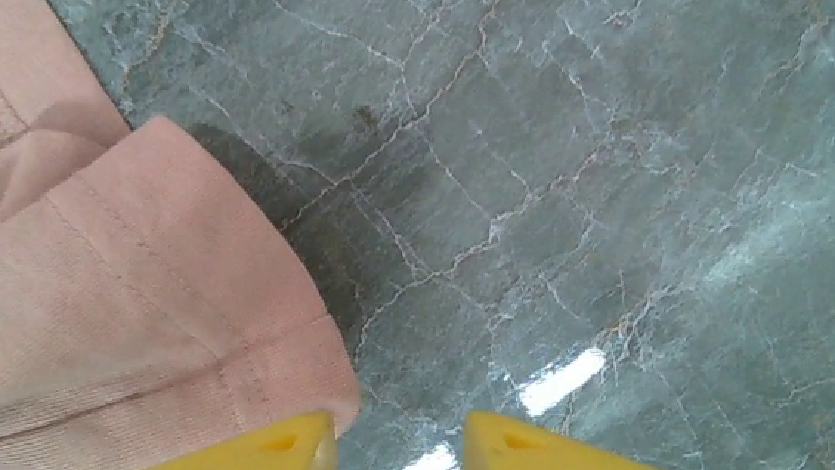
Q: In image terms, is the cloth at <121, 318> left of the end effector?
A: yes
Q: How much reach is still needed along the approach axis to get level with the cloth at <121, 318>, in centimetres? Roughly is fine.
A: ~2 centimetres
